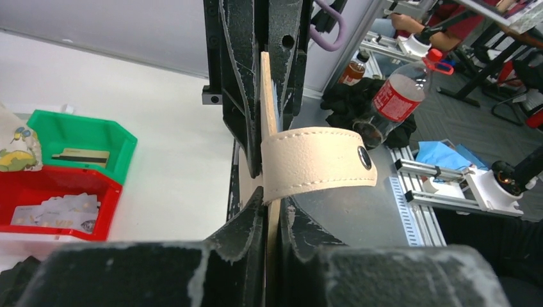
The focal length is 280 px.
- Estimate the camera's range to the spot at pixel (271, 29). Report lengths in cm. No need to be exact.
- 16cm
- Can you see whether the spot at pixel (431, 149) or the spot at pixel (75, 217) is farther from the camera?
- the spot at pixel (431, 149)
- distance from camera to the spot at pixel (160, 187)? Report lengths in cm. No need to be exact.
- 60cm
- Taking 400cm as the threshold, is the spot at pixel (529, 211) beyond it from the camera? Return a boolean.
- false
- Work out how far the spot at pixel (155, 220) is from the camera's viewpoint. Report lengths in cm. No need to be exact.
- 55cm
